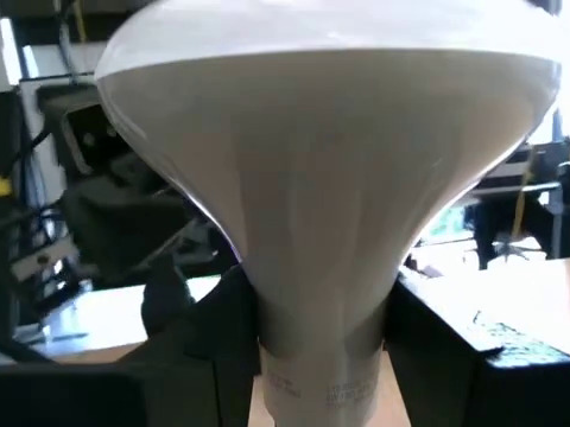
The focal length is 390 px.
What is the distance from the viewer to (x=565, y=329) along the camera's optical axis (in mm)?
666

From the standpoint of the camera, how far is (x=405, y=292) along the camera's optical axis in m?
0.084

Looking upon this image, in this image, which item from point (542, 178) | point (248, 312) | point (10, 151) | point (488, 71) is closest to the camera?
point (488, 71)

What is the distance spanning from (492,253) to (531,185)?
621 mm

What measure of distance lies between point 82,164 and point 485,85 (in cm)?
25.4

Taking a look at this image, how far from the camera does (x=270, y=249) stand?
0.077 meters

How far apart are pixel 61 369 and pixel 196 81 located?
44mm

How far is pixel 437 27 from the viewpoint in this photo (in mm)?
58

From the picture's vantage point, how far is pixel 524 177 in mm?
2024

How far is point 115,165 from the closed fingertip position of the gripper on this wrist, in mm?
203

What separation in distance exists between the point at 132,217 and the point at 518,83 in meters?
0.198

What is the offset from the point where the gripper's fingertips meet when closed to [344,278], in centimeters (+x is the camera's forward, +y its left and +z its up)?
(-3.1, -0.2, 0.6)

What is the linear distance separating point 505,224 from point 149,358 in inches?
102.28

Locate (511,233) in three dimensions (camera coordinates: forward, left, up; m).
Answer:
(2.296, -1.360, -0.118)

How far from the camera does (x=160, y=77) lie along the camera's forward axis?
63mm

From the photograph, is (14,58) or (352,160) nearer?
(352,160)

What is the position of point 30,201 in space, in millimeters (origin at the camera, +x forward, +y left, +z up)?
(2585, 1727, 84)

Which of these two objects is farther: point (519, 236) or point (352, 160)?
point (519, 236)

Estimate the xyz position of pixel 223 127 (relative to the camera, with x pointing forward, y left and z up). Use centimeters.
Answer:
(6.3, 1.0, 1.4)

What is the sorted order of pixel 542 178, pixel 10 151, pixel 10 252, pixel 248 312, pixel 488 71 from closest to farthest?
pixel 488 71
pixel 248 312
pixel 10 252
pixel 542 178
pixel 10 151

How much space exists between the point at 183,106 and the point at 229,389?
5.0cm

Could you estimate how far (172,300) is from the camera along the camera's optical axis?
55.7cm

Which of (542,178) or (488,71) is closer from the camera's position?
(488,71)

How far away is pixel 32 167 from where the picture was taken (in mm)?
2587

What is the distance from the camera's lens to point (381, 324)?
92 millimetres

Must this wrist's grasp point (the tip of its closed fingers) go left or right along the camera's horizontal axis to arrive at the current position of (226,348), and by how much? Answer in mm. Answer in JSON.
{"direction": "left", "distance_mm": 21}

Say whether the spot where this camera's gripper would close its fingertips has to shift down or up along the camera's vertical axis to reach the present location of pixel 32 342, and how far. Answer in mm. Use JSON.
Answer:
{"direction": "down", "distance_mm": 813}
